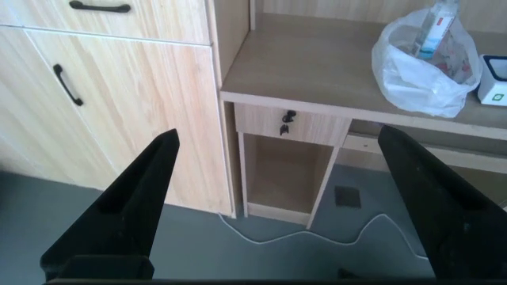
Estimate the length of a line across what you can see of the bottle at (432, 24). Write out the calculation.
Real size ≈ 5.1 cm
Edges: (424, 20), (445, 33)
Apparent size = √((445 - 424)² + (33 - 20)²) = 25 px
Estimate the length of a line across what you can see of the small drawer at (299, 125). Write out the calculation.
Real size ≈ 26.5 cm
Edges: (235, 117), (346, 132)
Apparent size = √((346 - 235)² + (132 - 117)²) = 112 px
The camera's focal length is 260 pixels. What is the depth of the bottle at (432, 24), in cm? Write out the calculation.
Depth = focal length × real size / apparent size = 260 × 5.1 / 25 = 53.0 cm
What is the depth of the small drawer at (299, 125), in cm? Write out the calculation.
Depth = focal length × real size / apparent size = 260 × 26.5 / 112 = 61.5 cm
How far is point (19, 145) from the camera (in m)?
0.899
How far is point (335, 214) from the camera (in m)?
1.047
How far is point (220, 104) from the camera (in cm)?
60.6
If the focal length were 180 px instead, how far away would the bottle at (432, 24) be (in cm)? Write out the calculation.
Depth = focal length × real size / apparent size = 180 × 5.1 / 25 = 36.7 cm
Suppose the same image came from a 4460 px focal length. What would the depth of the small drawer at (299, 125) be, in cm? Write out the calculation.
Depth = focal length × real size / apparent size = 4460 × 26.5 / 112 = 1055.3 cm
